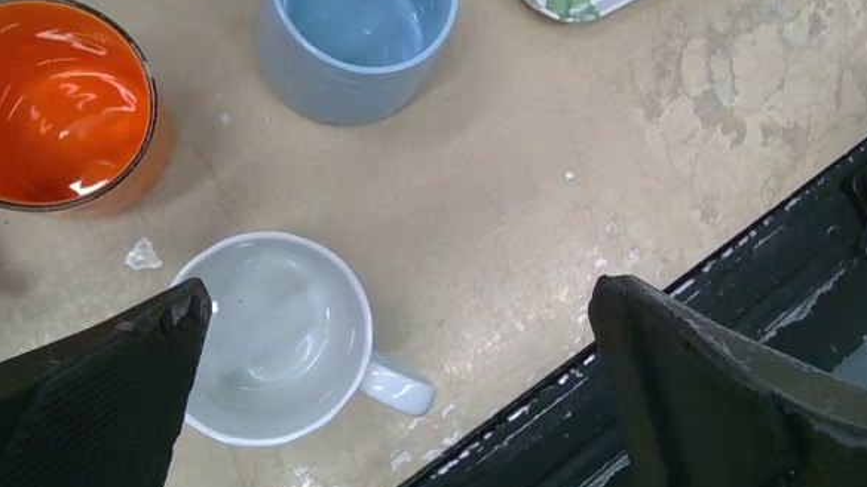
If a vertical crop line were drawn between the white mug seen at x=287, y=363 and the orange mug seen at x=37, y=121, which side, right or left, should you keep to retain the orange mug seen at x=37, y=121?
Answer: Left
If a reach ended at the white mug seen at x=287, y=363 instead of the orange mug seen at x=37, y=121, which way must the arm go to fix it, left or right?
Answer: Left
